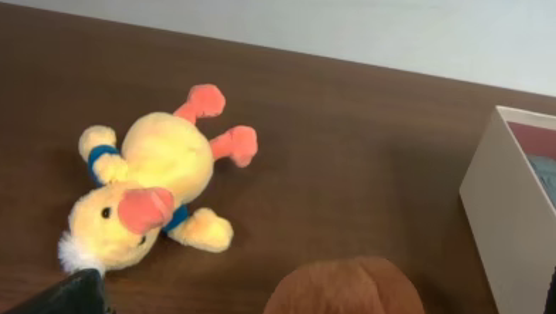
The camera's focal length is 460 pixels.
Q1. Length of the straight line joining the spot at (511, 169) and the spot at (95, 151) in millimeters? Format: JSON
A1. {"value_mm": 281}

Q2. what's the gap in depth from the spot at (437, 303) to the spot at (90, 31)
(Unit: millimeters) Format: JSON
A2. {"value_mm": 268}

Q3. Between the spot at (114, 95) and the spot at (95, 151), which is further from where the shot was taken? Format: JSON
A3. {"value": "spot at (114, 95)"}

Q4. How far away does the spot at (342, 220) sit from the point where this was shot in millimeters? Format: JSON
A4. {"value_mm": 359}

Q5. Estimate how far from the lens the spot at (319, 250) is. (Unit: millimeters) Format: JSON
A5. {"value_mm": 332}

